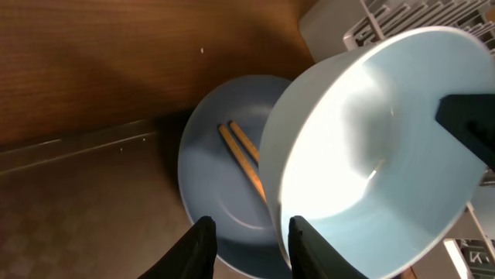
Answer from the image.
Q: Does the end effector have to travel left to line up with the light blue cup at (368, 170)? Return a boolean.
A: False
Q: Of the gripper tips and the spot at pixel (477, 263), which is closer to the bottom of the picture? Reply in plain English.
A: The spot at pixel (477, 263) is nearer the bottom of the picture than the gripper tips.
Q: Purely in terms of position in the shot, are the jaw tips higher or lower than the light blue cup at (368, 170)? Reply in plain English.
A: In the shot, the jaw tips appear lower than the light blue cup at (368, 170).
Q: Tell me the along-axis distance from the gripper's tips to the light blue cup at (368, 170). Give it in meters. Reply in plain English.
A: The fingertips would draw level with the light blue cup at (368, 170) after a forward move of 0.070 m.
